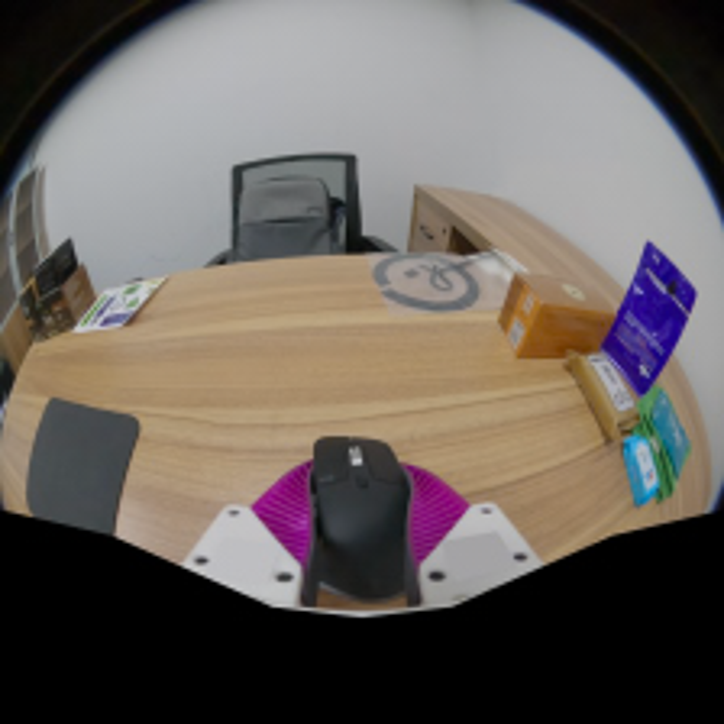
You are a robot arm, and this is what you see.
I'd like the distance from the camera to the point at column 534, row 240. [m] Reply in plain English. Relative to the camera, the point at column 534, row 240 sits at a depth of 0.632 m.
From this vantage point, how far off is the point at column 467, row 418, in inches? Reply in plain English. The point at column 467, row 418 is at a depth of 9.2 in.
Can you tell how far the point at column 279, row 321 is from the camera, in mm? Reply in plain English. Looking through the camera, the point at column 279, row 321 is about 319 mm away.
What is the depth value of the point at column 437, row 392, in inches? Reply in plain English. Measured from the camera, the point at column 437, row 392 is 10.0 in away.
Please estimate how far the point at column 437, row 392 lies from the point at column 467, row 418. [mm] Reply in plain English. Going straight from the point at column 437, row 392 to the point at column 467, row 418 covers 37 mm.
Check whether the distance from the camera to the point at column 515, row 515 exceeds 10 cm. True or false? True.
